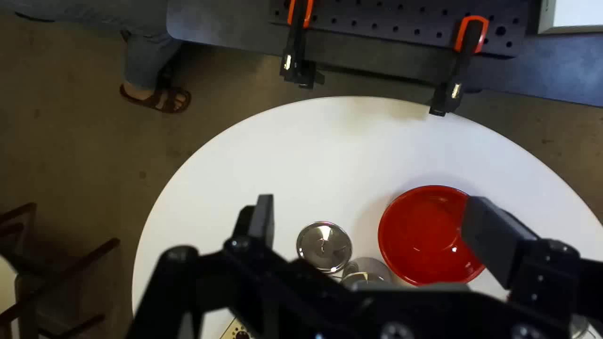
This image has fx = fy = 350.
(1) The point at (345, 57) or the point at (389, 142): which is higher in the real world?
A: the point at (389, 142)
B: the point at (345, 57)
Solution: B: the point at (345, 57)
